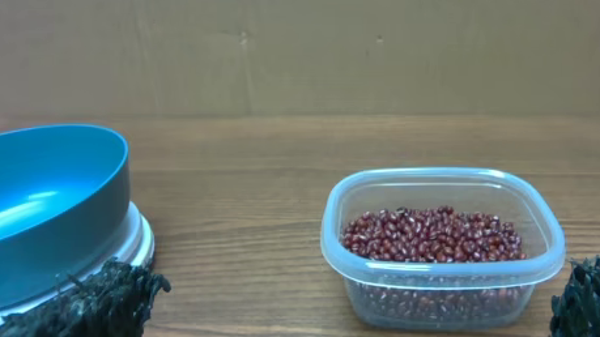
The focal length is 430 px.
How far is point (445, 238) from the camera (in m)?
0.307
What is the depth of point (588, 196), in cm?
43.2
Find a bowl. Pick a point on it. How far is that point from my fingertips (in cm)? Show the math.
Where the fingertips would meet: at (359, 287), depth ≈ 9.5 cm
Bowl: at (408, 295), depth ≈ 26.4 cm
Ahead = object depth - fingertip depth = 26.4 - 9.5 = 16.9 cm
Right of the fingertips ≈ 3.1 cm
Down from the fingertips ≈ 6.8 cm
Straight-line distance = sqrt(ahead^2 + right^2 + down^2) = sqrt(16.9^2 + 3.1^2 + 6.8^2) = 18.5 cm
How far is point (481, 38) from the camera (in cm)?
58.6
